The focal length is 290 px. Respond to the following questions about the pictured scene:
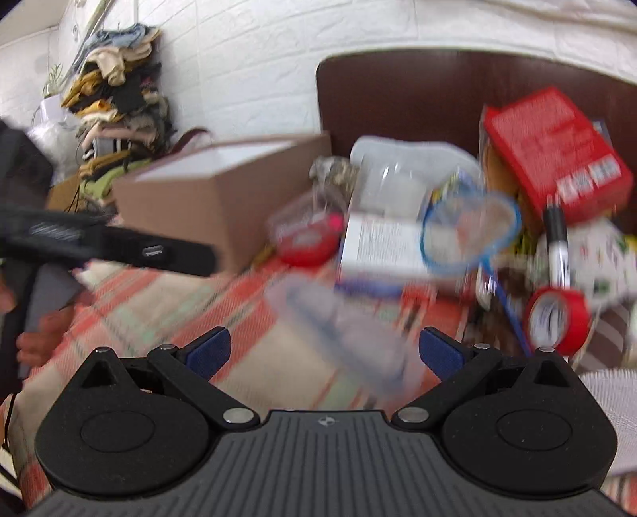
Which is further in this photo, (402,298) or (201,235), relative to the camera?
(201,235)

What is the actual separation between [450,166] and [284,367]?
1.004 ft

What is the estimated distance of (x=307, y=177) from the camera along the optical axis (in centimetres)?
42.9

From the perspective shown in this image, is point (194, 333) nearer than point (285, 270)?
Yes

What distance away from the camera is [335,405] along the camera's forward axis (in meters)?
0.18

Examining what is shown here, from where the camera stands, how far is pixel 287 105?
50.0 centimetres

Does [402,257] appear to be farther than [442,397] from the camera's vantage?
Yes

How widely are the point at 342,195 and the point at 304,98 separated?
0.23 meters

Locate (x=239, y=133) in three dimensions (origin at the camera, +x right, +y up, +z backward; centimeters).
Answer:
(-19.1, 27.4, -59.3)

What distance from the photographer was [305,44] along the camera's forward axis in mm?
417

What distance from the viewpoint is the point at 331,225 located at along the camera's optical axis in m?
0.36

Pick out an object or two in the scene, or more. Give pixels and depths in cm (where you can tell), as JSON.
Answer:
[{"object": "black marker", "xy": [557, 242], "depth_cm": 16.3}, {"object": "red tape roll", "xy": [555, 318]}]

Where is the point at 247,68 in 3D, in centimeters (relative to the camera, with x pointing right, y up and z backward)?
(-15.9, 38.4, -49.7)

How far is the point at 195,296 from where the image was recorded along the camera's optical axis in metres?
0.31

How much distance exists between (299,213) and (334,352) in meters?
0.16

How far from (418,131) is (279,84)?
0.917 ft

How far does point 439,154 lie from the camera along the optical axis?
359 millimetres

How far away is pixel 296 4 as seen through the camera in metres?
0.38
